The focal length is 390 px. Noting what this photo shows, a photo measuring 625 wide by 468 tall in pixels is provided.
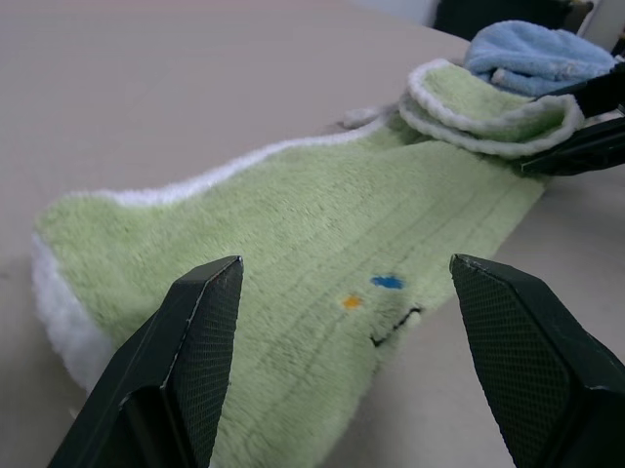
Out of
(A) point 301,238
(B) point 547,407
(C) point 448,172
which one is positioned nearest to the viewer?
(B) point 547,407

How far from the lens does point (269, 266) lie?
0.13 m

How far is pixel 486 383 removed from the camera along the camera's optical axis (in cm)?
8.4

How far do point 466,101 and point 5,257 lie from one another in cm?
23.8

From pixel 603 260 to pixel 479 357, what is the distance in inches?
6.44

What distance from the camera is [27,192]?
6.09 inches

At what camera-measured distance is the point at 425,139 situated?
0.751ft

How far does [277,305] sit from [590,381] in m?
0.08

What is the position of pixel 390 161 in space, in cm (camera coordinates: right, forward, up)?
(3.9, 19.1, 3.7)

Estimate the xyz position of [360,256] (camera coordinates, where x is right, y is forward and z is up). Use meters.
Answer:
(0.018, 0.142, -0.008)

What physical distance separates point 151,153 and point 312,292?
122mm

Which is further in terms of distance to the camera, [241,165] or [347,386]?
[241,165]

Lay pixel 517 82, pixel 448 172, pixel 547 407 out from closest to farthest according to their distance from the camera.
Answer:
pixel 547 407 → pixel 448 172 → pixel 517 82

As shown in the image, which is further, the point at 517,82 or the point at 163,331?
the point at 517,82

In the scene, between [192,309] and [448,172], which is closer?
[192,309]

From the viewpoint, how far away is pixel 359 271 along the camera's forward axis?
0.14 metres

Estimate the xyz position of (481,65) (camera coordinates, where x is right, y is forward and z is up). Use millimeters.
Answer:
(145, 326, 146)

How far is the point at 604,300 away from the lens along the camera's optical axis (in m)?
0.18

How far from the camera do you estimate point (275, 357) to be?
10.3 cm

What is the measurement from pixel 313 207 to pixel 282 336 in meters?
0.06

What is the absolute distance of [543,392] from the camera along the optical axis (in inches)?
2.53

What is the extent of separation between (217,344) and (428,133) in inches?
7.26

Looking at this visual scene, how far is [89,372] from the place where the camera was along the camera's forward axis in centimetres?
9.3
